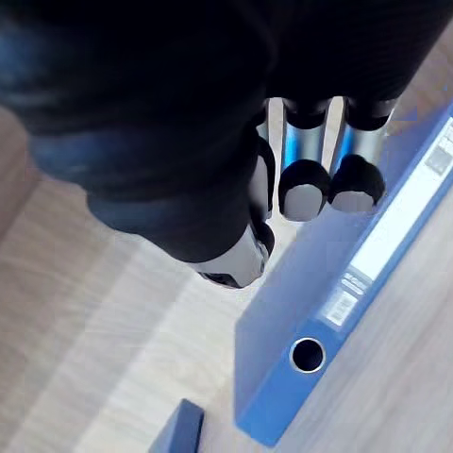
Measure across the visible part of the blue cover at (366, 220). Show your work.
Physical size: about 32.9 cm
Edge pixels: (235, 414), (441, 110)
Size in pixels = sqrt((441 - 235)^2 + (414 - 110)^2) = 367 px
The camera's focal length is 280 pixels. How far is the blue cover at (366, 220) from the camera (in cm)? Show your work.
Distance from the camera = focal length * physical size / size in pixels = 280 * 32.9 / 367 = 25.1 cm
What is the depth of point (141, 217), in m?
0.065
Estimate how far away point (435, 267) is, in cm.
19.2
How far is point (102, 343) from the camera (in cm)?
42.0
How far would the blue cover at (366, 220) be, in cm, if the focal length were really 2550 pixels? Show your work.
Distance from the camera = focal length * physical size / size in pixels = 2550 * 32.9 / 367 = 228.6 cm
